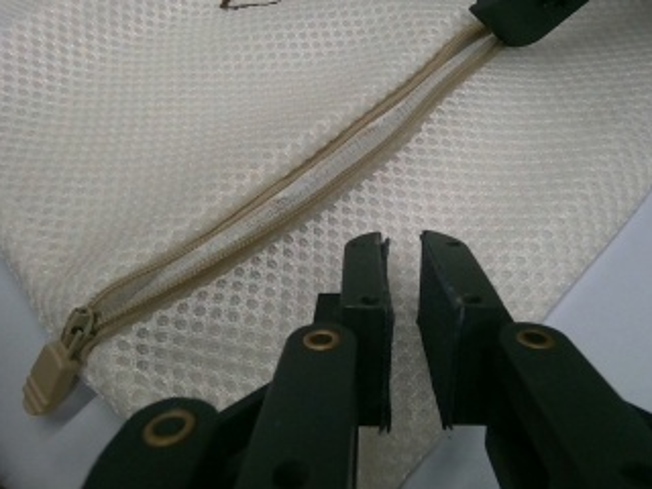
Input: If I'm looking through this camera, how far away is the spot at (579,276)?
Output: Close to 10.6 cm.
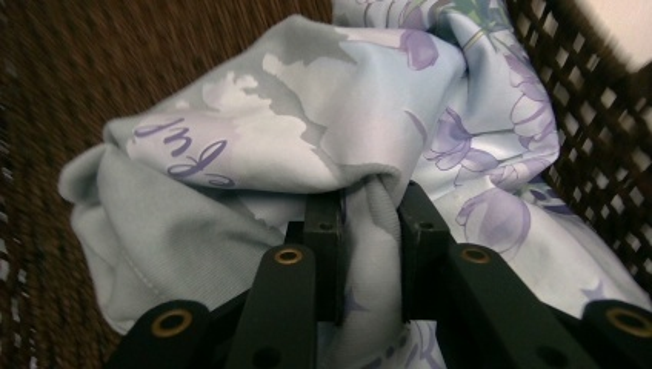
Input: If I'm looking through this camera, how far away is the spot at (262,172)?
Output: Close to 8.3 cm.
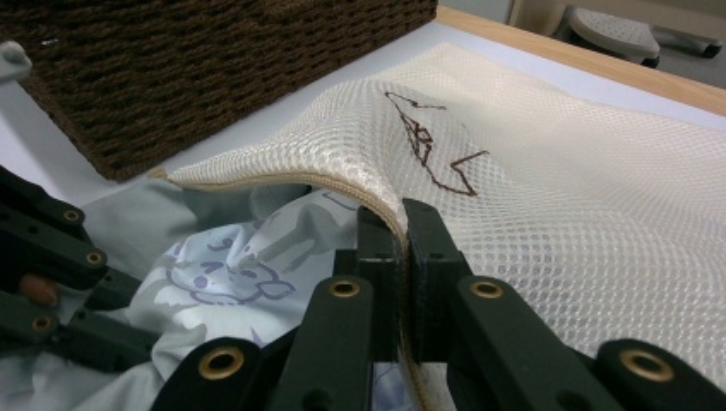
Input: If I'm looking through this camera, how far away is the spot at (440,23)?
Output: Close to 41.9 cm.
